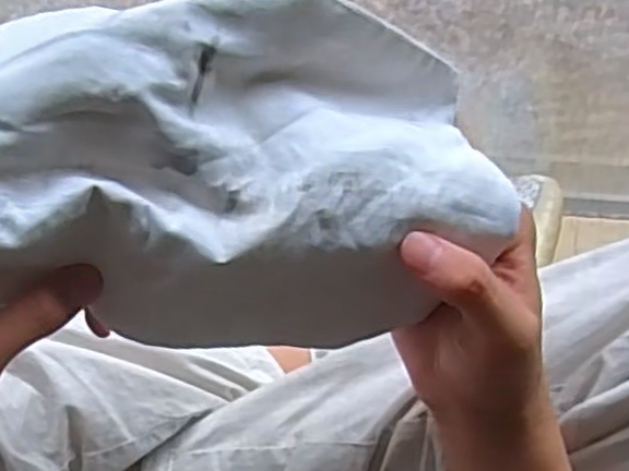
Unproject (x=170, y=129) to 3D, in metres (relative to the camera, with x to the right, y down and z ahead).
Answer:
(-0.053, -0.038, 0.277)

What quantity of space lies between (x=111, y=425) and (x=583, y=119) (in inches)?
27.57

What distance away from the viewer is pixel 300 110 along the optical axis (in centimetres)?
31.4

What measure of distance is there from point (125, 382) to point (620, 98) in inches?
28.43

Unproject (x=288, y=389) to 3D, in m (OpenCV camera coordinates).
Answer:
(-0.018, 0.093, 0.472)

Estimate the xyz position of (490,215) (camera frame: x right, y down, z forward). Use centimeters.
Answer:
(6.6, -0.7, 32.8)

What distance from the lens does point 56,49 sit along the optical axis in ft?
0.872

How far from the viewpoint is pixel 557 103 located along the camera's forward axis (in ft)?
3.140

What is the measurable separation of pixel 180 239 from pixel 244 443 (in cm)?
22.0

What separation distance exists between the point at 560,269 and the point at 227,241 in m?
0.242

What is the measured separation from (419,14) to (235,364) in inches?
23.54

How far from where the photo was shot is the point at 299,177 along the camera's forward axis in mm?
295

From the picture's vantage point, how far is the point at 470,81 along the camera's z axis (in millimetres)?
959

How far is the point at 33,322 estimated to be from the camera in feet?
0.928

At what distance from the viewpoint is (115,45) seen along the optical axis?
0.272 meters

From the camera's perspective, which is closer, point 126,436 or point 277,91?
point 277,91

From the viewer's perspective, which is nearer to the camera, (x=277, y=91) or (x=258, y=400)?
(x=277, y=91)

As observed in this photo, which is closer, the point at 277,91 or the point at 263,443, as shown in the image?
the point at 277,91

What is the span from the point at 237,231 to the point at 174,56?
67mm

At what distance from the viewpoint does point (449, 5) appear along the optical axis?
97.4 cm

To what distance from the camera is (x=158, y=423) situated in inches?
18.22
